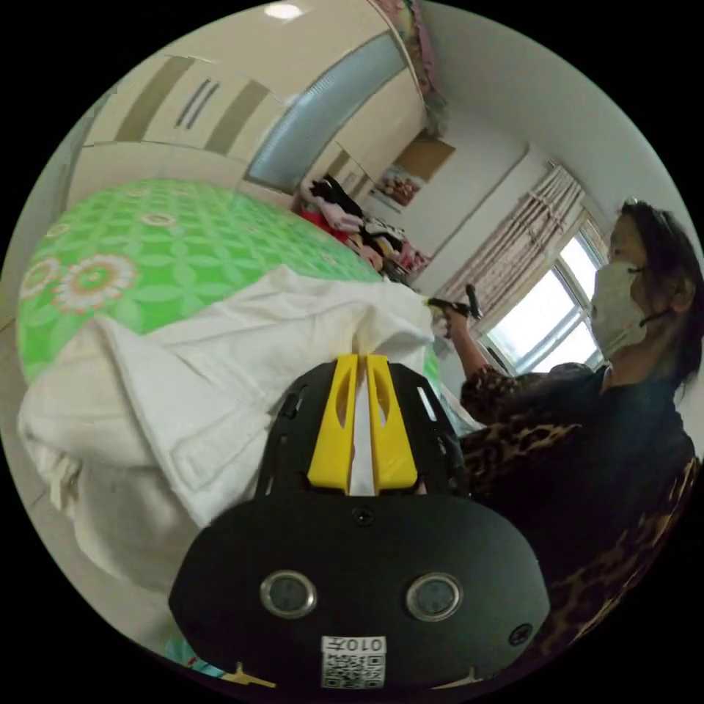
What's the distance from my viewpoint to the surface at (191, 217)? Answer in feet. No need to be exact.
1 ft

Looking at this photo, what's the depth of the surface at (345, 235)?
A. 9 ft
B. 3 ft
C. 16 ft
D. 6 ft
D

What's the distance from my viewpoint to the surface at (504, 279)?
A. 6 ft
B. 12 ft
C. 25 ft
D. 50 ft
A

what depth is the surface at (345, 174) at
A. 5 ft
B. 3 ft
A

The surface at (504, 279) to the surface at (191, 217), how far?
A. 18 ft
B. 9 ft
B

does the surface at (395, 255) sit further than 9.5 ft away from the lens
A. No
B. Yes
A

Tell me: the surface at (397, 240) or the surface at (262, 210), which is nearer the camera?
A. the surface at (262, 210)
B. the surface at (397, 240)
A

